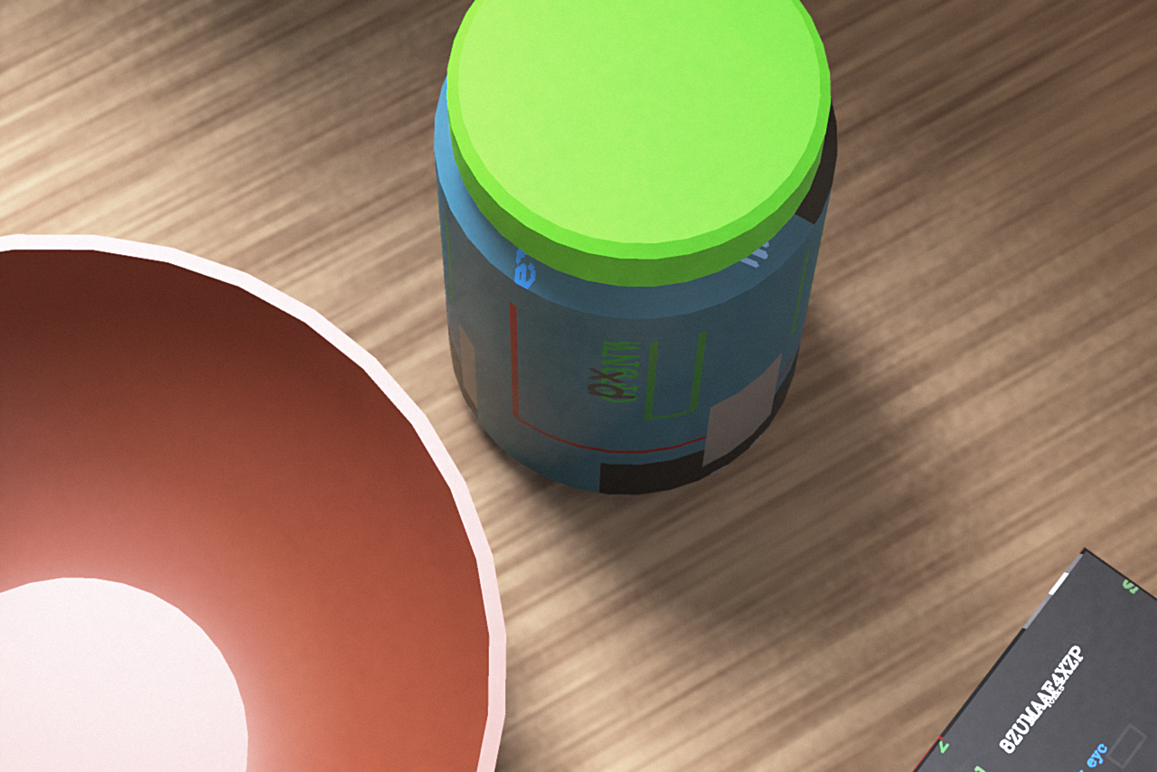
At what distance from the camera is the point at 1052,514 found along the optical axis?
58.0cm

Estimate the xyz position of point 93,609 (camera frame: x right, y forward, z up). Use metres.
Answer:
(-0.096, 0.566, -0.044)

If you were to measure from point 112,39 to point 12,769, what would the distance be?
0.165 m

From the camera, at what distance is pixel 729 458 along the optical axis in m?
0.575

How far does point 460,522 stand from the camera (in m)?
0.520

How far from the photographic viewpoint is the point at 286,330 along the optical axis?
0.539 meters

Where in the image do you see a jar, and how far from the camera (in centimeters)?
[631,228], 48.0 centimeters

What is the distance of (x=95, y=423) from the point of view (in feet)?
1.855

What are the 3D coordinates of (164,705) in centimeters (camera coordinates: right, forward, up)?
(-8.1, 55.8, -6.3)

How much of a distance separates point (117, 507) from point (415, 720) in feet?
0.265

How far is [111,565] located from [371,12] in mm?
139

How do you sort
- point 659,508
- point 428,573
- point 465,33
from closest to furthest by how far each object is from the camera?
point 465,33 → point 428,573 → point 659,508

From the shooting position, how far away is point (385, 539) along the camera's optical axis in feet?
1.788

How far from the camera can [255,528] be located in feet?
1.849

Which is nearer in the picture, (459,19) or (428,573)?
(428,573)

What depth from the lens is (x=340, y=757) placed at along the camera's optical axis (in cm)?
54.7

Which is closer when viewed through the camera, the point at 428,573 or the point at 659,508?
the point at 428,573

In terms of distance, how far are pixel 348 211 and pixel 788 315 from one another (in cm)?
11.9
